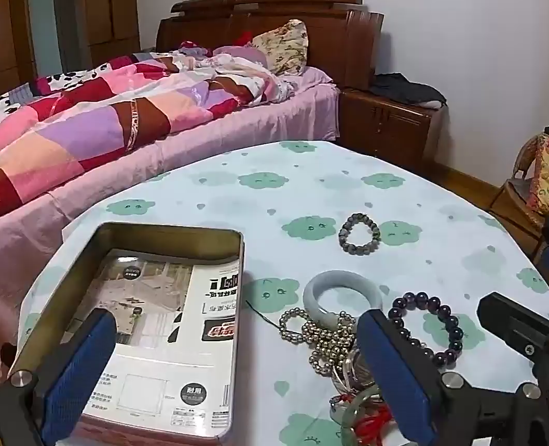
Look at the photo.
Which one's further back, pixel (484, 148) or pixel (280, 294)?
pixel (484, 148)
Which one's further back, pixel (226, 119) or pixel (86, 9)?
pixel (86, 9)
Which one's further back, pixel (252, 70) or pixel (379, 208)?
pixel (252, 70)
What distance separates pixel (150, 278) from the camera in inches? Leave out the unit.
11.5
